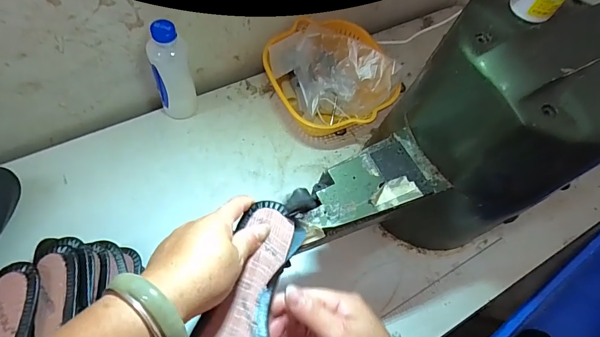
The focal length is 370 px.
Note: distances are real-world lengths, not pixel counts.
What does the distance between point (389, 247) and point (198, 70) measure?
425 mm

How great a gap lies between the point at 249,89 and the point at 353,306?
457 millimetres

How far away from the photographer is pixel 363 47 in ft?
2.012

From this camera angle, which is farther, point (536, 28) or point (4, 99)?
point (4, 99)

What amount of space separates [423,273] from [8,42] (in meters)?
0.618

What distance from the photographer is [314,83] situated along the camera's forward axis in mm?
620

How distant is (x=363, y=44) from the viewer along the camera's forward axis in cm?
61.3

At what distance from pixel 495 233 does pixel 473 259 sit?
0.208 ft

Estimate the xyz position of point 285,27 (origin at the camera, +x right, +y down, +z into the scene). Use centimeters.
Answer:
(-2.5, -23.9, 62.8)

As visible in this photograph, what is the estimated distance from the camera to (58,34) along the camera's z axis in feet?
1.484

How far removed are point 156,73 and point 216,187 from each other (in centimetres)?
18.6

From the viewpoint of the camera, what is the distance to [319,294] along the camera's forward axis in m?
0.328

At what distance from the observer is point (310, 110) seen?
59.6cm

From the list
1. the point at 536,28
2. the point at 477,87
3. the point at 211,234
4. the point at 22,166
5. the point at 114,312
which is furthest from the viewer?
the point at 22,166

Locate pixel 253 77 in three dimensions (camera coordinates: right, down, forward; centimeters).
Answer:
(-8.4, -16.6, 67.8)

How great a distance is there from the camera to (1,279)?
0.383 metres

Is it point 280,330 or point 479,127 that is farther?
point 479,127

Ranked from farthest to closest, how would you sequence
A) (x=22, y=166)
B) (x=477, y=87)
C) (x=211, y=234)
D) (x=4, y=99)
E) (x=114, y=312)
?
1. (x=22, y=166)
2. (x=4, y=99)
3. (x=477, y=87)
4. (x=211, y=234)
5. (x=114, y=312)

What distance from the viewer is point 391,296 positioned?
536 millimetres

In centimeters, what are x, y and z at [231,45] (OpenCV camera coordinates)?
(-11.5, -20.6, 62.0)

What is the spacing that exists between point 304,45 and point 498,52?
339 mm

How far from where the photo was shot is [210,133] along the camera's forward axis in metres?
0.614

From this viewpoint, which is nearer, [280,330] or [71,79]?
[280,330]
